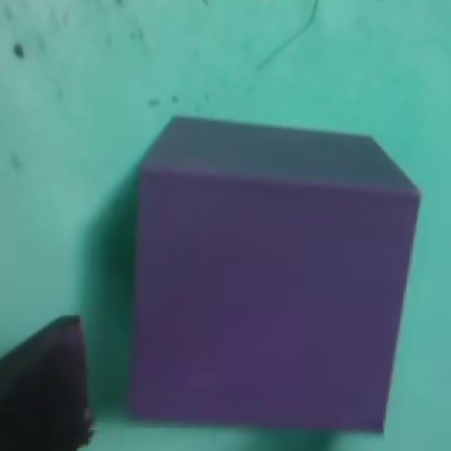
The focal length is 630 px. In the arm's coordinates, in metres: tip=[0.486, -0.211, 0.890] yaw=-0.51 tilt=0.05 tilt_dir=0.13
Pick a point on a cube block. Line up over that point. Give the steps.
Cube block: at (265, 300)
Going straight down, the gripper lands at: (298, 299)
Error right in the image ≈ -0.006 m
Error up in the image ≈ 0.000 m
Image right, in the arm's axes = (cos(yaw), sin(yaw)) = (cos(-0.51), sin(-0.51)) = (0.873, -0.488)
Image up, in the arm's axes = (-sin(yaw), cos(yaw)) = (0.488, 0.873)
Move = error right * image right + error up * image up = -0.006 * (0.873, -0.488) + 0.000 * (0.488, 0.873) = (-0.005, 0.003) m
New position = tip + move = (0.486, -0.211) + (-0.005, 0.003) = (0.481, -0.208) m
Distance to move = sqrt((-0.005)^2 + 0.003^2) = 0.006 m
Lined up to begin with (within 0.02 m)? 0.006 < 0.02, so yes
